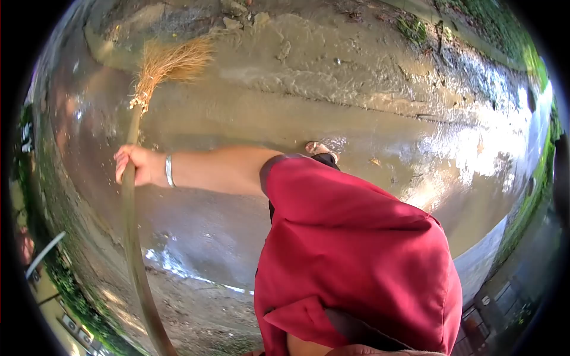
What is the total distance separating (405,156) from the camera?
133.5 cm

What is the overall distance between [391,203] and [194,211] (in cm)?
163.6

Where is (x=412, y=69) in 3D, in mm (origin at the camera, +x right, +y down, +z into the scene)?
(1053, -954, 1094)

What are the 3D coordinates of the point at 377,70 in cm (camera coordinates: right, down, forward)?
(67.1, -85.0, 111.4)

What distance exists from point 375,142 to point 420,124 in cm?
54.4

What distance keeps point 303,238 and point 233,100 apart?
3.875 feet

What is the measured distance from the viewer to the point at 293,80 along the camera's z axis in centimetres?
114.3

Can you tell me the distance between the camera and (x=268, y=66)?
1.081 meters

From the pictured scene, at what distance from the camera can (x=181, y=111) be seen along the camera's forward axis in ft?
3.791

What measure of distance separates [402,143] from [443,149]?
63.0 cm

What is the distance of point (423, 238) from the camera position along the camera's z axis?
4.24 inches

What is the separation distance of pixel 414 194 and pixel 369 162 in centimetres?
67.5

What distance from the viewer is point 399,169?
1.381 meters

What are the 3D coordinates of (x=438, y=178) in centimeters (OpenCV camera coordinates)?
(156.7, -2.1, 146.6)

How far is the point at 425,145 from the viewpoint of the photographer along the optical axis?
52.65 inches

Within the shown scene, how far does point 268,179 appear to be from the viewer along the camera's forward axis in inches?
10.36

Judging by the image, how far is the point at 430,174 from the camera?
143.6 centimetres
